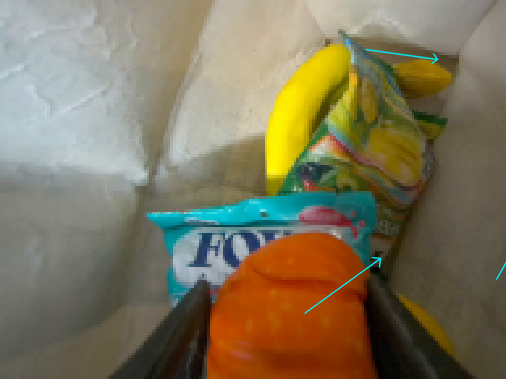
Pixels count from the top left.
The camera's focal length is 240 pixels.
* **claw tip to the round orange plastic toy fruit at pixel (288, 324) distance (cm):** 2.5
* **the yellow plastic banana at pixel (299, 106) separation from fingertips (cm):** 11.2
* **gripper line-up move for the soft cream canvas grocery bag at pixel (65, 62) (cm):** 8.7 left and 7.5 up
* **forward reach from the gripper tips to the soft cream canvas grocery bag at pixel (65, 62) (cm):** 4.1
